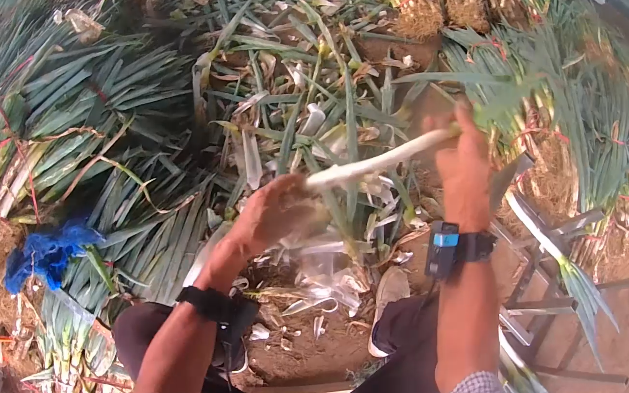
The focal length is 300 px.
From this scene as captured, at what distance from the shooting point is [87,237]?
0.536 meters

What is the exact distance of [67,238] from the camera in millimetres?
501

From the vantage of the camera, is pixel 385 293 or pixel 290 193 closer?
pixel 290 193

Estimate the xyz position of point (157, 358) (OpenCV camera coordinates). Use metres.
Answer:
(-0.178, 0.186, 0.272)

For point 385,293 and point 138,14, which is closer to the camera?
point 385,293

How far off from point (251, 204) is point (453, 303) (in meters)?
0.294

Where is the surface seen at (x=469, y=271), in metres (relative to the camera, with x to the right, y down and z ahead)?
(0.192, 0.092, 0.327)

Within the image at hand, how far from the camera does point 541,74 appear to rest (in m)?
0.843

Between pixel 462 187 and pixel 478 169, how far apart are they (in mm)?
33

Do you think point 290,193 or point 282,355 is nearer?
point 290,193

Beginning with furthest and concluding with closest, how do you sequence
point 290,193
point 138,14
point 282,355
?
point 138,14
point 282,355
point 290,193

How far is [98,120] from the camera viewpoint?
589mm

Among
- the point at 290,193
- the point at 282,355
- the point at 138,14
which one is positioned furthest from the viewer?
the point at 138,14

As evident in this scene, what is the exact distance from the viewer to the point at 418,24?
1.156 metres

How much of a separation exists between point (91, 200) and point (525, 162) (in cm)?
111.9

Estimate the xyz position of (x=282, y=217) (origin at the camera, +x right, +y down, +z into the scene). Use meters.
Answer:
(-0.041, 0.027, 0.393)

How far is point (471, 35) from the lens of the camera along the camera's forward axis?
1.026 m

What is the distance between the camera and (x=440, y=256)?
1.068 ft

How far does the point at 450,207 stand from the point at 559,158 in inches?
30.69

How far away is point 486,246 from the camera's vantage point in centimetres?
33.2

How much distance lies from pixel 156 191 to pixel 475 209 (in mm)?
739

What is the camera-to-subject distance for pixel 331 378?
724mm

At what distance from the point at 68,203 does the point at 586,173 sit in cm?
162.6
